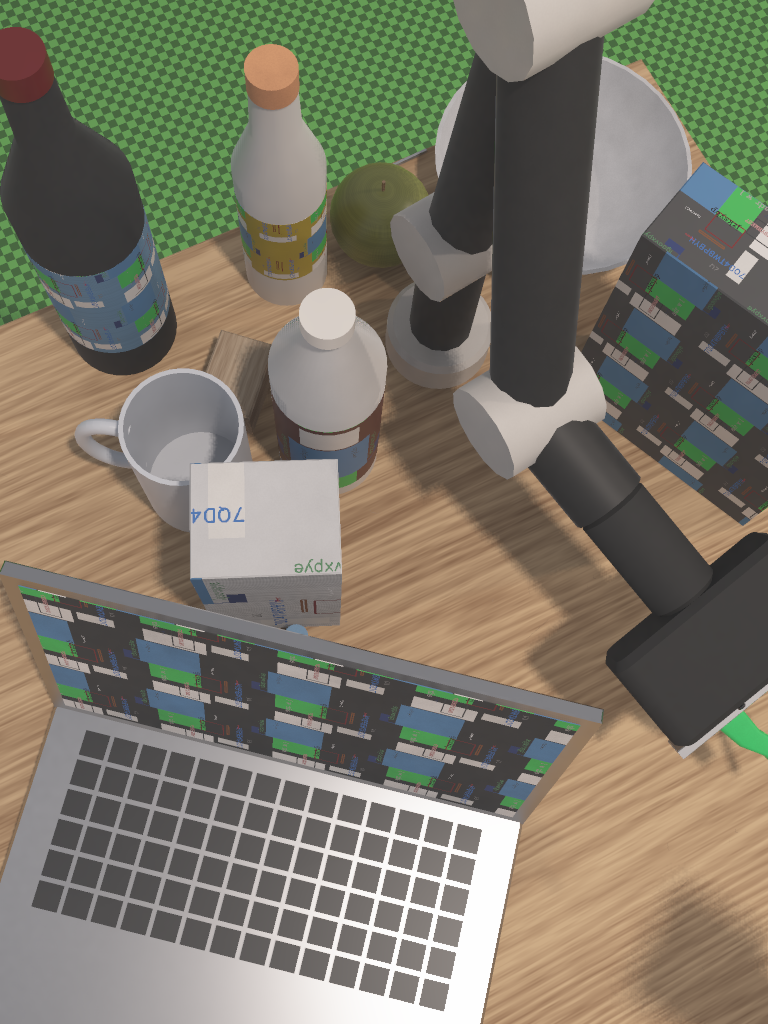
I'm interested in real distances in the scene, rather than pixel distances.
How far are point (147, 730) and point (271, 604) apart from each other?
12.8cm

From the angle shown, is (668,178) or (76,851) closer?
(76,851)

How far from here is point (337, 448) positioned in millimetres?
706

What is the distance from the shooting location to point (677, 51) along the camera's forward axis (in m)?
1.64

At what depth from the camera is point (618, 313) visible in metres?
0.69

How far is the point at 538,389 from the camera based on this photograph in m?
0.59

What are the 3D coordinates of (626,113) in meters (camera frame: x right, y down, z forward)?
(0.184, -0.302, 0.864)

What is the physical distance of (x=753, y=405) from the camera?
0.68m

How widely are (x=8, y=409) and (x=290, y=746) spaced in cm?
31.9

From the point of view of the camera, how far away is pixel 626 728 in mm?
765

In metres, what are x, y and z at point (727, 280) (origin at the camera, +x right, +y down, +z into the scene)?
(0.184, -0.124, 0.610)

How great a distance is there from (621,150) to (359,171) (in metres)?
0.21

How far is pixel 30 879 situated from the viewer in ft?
2.33

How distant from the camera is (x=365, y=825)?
729mm

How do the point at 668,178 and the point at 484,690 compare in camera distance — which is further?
the point at 668,178

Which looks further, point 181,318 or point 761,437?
point 181,318

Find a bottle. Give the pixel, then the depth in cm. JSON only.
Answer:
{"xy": [80, 219], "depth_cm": 62.9}

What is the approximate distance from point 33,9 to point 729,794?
1.43 metres
